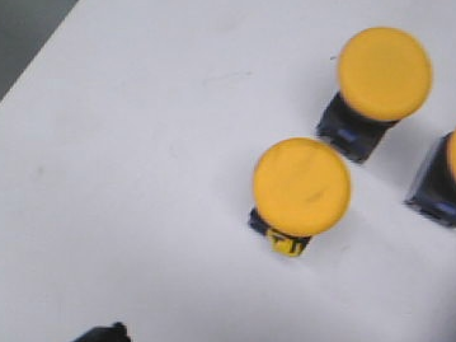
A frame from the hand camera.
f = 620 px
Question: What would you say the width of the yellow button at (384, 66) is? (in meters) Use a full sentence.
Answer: A grasp on the yellow button at (384, 66) requires a jaw opening of about 0.036 m.

